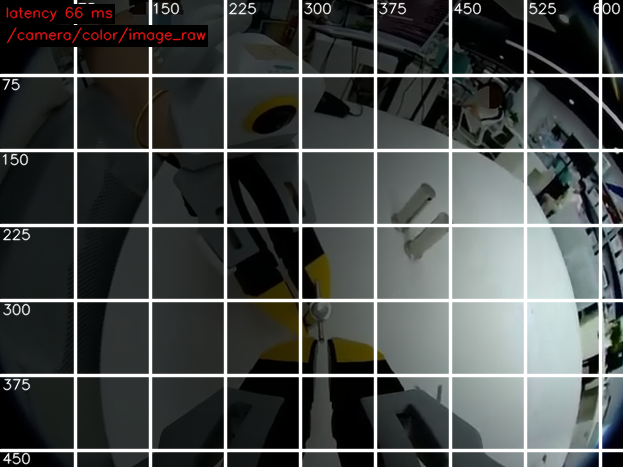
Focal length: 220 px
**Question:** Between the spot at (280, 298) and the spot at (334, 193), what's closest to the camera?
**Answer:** the spot at (280, 298)

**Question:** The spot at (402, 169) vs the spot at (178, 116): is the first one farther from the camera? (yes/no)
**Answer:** yes

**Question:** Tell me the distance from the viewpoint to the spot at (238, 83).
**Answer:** about 64 mm

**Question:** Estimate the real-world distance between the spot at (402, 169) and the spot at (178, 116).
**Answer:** about 328 mm

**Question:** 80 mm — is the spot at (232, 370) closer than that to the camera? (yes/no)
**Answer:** no

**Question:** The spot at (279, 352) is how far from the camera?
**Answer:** about 88 mm

